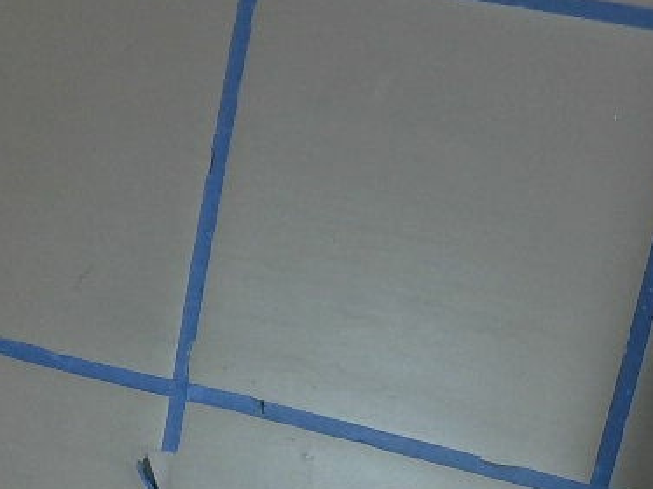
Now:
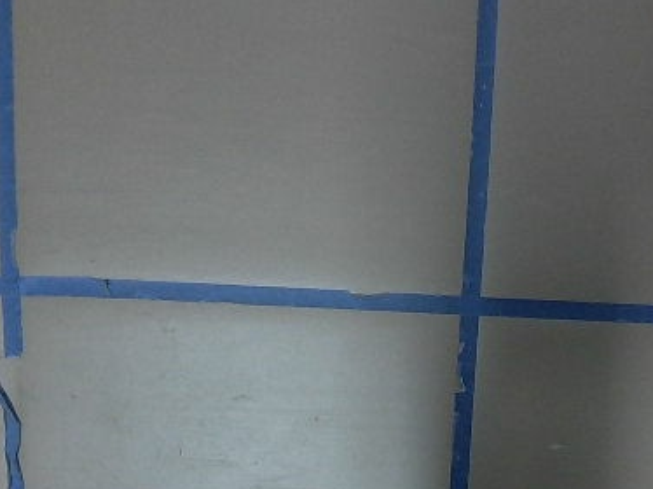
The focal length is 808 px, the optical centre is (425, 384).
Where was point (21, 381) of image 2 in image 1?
[171, 475]
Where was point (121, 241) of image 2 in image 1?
[281, 370]
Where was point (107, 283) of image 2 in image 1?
[261, 404]
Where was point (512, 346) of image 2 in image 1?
out of view
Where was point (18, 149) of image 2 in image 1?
[209, 272]
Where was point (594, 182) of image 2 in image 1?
out of view
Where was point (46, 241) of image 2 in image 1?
[216, 357]
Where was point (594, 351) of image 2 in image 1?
out of view
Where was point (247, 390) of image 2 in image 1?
out of view
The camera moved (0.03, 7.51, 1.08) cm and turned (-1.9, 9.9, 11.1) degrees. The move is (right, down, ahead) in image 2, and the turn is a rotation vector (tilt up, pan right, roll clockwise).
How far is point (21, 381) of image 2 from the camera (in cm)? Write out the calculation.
Same point in image 1: (171, 475)
Lens distortion: small
Corrected for the turn = (171, 475) rotated by (1.9, -9.9, -11.1) degrees = (31, 518)
Disparity in y = 518 − 381 = 137 px
Pixels from centre = 518 − 384 = 134 px
Depth = (focal length × move down − pixels from centre × move ahead) / disparity = (808 × 7.51 − 134 × 1.08) / 137 = (6068.08 − 144.72) / 137 = 5923.36 / 137 = 43.2 cm
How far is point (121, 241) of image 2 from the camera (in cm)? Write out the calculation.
Same point in image 1: (281, 370)
Lens distortion: small
Corrected for the turn = (281, 370) rotated by (1.9, -9.9, -11.1) degrees = (129, 385)
Disparity in y = 385 − 241 = 144 px
Pixels from centre = 385 − 384 = 1 px
Depth = (focal length × move down − pixels from centre × move ahead) / disparity = (808 × 7.51 − 1 × 1.08) / 144 = (6068.08 − 1.08) / 144 = 6067 / 144 = 42.1 cm
